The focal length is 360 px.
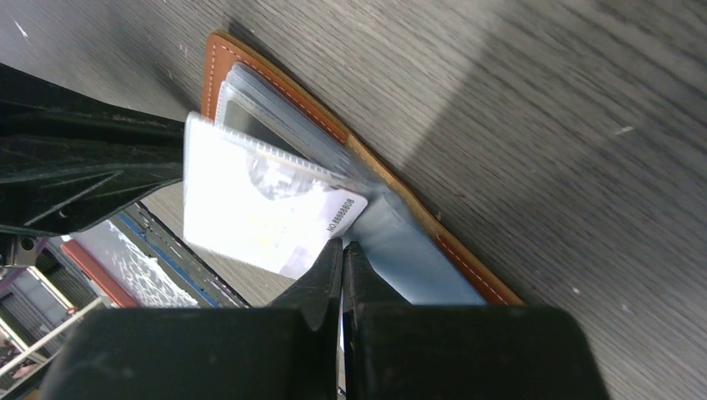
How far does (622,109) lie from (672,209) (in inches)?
1.01

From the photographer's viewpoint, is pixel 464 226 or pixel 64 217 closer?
pixel 464 226

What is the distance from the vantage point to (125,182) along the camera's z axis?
164 mm

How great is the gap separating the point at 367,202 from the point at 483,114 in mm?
47

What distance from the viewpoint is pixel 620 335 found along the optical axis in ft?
0.341

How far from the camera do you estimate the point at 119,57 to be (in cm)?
18.3

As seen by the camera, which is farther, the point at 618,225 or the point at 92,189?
the point at 92,189

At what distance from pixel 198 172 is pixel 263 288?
0.141 metres

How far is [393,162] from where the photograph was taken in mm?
117

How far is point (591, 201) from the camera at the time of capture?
8.7 centimetres

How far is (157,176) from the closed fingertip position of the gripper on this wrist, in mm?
90

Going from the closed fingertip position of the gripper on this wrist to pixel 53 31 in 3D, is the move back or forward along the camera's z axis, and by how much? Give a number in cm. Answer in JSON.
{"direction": "forward", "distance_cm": 6.2}

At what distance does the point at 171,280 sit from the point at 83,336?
0.403 m

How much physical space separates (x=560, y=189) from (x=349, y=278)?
59 millimetres

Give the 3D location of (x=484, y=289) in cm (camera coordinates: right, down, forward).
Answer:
(4.5, 2.8, 11.8)

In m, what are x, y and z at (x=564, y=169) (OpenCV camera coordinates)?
(0.052, -0.008, 0.086)

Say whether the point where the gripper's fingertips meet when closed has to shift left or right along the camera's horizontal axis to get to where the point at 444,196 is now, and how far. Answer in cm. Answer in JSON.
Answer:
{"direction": "right", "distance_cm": 3.3}

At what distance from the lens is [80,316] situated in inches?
125.71

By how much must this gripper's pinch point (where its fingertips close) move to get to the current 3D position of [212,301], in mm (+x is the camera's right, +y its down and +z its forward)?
(-130, 76, 200)

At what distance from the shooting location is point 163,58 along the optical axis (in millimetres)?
160

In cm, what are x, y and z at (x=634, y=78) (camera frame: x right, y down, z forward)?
(5.5, -2.4, 6.9)

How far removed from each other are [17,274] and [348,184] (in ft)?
14.263

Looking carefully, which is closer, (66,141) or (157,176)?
(66,141)

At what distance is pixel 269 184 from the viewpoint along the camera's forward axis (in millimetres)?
127

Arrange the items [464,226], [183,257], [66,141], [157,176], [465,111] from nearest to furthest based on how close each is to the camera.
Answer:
[465,111] < [464,226] < [66,141] < [157,176] < [183,257]

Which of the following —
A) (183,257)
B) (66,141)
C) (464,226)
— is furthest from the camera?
(183,257)

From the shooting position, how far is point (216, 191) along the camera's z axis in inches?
5.37
